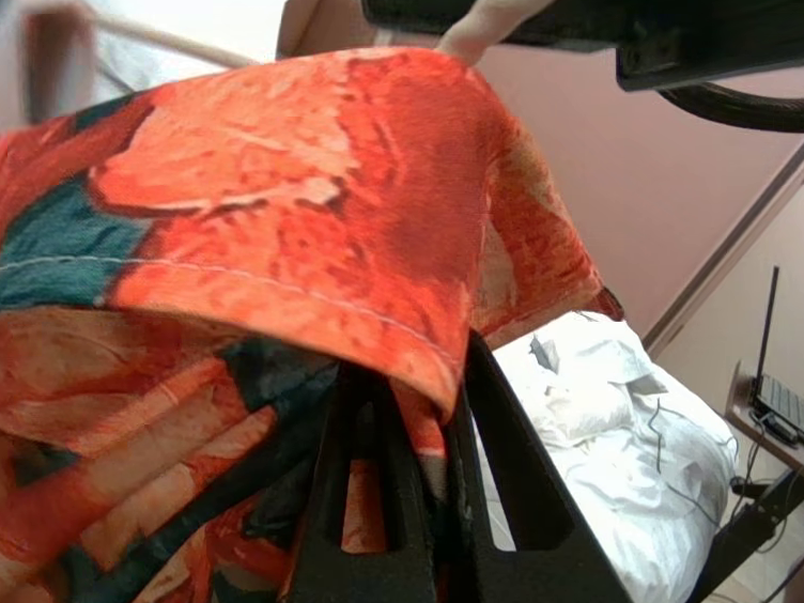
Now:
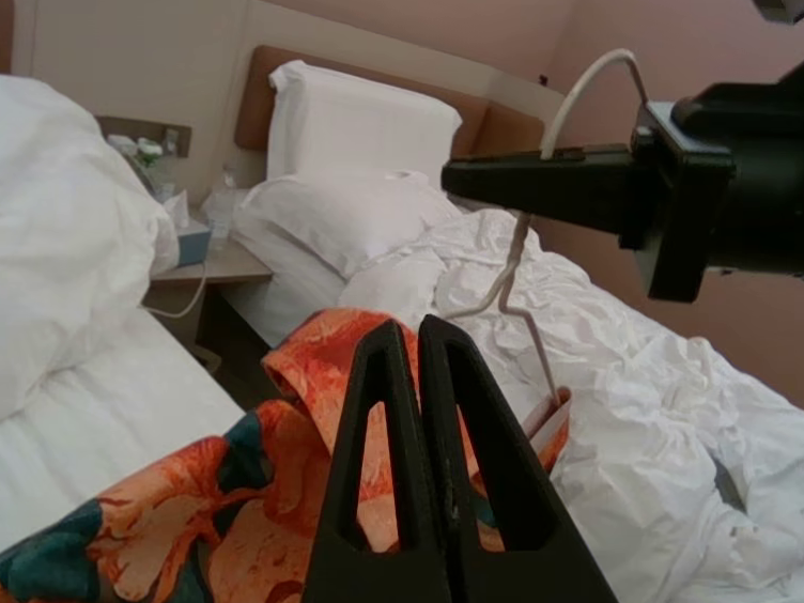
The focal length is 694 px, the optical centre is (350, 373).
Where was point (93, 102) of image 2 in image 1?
out of view
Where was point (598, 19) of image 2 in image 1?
out of view
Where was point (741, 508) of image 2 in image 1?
[554, 372]
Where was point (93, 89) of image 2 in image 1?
out of view
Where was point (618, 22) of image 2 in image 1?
out of view
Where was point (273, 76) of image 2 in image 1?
out of view
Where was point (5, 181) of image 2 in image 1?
out of view
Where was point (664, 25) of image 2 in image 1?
out of view
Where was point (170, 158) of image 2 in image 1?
out of view
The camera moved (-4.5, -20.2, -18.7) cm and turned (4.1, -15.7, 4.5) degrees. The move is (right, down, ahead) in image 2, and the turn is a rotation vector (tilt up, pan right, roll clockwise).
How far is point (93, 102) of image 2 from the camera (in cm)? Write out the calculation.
Match in image 1: out of view, so can't triangulate
Estimated depth ≈ 177.2 cm
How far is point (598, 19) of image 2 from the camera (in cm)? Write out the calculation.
Match in image 1: out of view, so can't triangulate
Estimated depth ≈ 258.7 cm
